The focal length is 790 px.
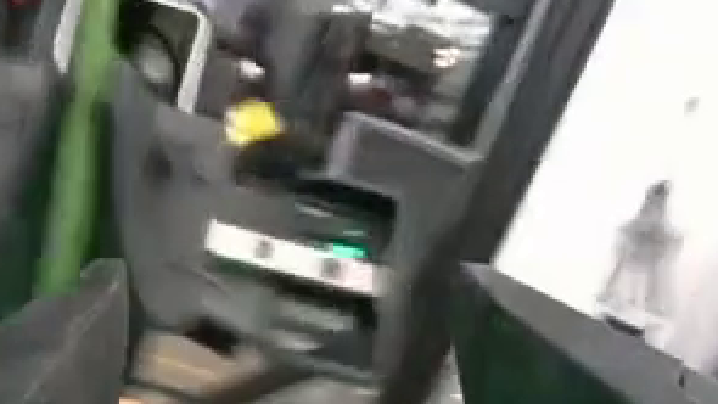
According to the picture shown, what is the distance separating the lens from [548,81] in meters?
0.571

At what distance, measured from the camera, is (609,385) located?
0.076 m

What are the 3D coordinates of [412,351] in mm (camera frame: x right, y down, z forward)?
(37, 112, 615)

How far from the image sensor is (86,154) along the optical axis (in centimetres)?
14.8

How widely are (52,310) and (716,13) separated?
3411 millimetres

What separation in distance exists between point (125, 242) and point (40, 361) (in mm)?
88

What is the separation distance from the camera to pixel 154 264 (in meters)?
0.164

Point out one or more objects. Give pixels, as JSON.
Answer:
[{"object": "held stem", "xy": [88, 105]}]

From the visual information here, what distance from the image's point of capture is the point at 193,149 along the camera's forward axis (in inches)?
6.32

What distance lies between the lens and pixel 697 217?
3286mm

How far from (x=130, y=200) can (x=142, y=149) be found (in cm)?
1.1

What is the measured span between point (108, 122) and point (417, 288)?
476 millimetres

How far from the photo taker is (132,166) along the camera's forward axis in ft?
0.493

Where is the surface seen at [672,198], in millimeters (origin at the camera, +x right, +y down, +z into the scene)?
(1181, -21, 3277)

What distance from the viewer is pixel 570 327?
89 millimetres
